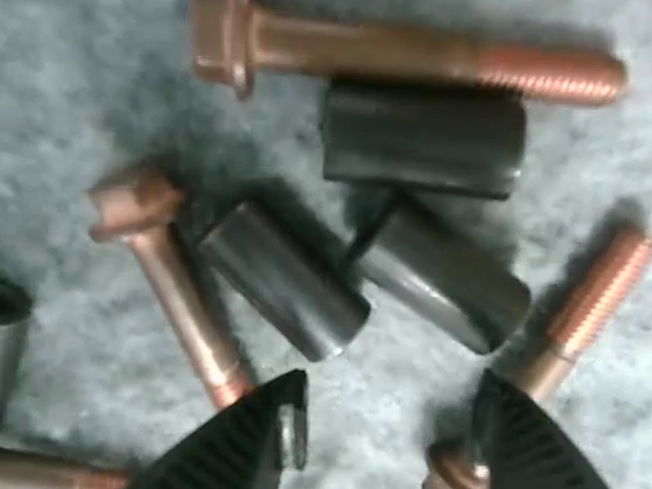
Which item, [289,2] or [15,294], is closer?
[289,2]

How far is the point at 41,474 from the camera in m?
0.15

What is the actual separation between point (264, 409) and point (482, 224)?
0.06m

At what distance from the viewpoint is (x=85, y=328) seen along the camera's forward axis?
0.455ft

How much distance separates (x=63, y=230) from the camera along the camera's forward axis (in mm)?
131

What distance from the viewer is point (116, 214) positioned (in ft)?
0.37

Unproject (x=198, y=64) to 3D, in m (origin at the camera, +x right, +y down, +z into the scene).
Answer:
(-0.021, -0.029, 0.104)

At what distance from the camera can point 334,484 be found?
0.15m

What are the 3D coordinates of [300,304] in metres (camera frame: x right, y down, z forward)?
(-0.005, 0.012, 0.118)

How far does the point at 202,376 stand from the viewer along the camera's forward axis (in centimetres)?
13.1

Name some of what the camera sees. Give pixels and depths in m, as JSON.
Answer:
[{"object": "sleeve", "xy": [283, 278], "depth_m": 0.116}]

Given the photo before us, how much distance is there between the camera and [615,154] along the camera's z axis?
0.12m

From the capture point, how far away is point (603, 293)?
122 millimetres

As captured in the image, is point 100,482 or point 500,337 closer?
point 500,337

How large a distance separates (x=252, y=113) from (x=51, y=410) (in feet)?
0.28

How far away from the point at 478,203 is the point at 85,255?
0.08 meters

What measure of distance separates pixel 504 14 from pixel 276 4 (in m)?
0.04
